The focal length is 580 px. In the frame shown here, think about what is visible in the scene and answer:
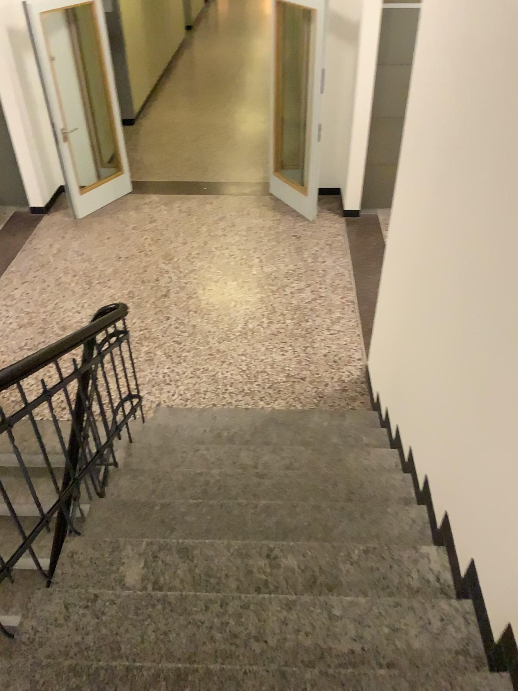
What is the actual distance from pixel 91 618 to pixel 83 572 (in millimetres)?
277

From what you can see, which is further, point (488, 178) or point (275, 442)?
point (275, 442)

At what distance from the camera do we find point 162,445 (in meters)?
3.47

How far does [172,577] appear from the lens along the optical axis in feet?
7.11

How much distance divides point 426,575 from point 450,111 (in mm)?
1835

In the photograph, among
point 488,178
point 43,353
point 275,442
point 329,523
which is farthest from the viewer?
point 275,442

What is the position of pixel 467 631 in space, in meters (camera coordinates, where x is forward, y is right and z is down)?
(1.90, 0.69, 0.97)

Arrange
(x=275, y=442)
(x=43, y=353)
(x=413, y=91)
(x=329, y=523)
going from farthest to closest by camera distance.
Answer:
(x=275, y=442), (x=413, y=91), (x=329, y=523), (x=43, y=353)

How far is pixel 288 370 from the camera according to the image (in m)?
4.59

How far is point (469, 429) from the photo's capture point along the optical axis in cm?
207

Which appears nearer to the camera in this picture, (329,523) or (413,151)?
(329,523)

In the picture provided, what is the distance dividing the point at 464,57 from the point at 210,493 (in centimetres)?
220

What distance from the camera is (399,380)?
11.0ft

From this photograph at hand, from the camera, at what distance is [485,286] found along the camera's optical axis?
196 centimetres

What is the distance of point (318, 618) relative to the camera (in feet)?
6.42

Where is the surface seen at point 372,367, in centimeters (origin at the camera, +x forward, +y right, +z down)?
(403, 80, 20)

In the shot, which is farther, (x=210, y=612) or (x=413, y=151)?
(x=413, y=151)

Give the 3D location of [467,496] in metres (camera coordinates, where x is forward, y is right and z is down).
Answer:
(2.04, 0.74, 0.56)

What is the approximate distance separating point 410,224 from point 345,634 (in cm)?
204

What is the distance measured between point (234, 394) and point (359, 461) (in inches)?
53.5

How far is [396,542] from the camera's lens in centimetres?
238

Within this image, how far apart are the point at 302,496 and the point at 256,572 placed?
68 centimetres

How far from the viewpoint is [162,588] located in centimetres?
210
